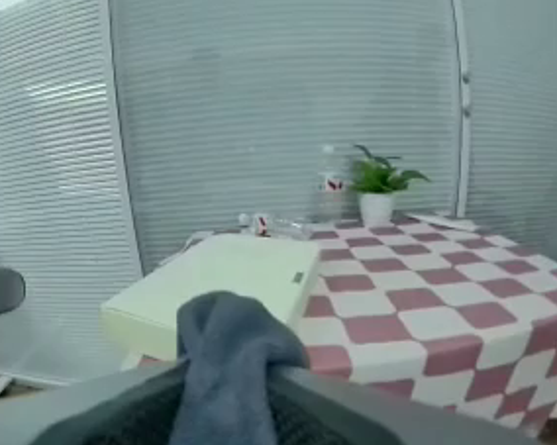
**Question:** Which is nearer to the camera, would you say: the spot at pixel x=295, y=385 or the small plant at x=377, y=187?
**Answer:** The spot at pixel x=295, y=385

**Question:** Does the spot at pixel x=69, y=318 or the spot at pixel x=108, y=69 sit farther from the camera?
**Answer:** The spot at pixel x=69, y=318

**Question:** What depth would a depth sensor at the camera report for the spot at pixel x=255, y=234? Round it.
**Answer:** About 81 cm

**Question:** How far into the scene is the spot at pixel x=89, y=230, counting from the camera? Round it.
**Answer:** About 87 cm

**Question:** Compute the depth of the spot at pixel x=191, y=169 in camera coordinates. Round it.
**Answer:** About 85 cm

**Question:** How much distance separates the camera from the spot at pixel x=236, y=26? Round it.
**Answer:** About 75 cm

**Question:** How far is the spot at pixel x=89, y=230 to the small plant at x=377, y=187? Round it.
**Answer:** About 92 cm

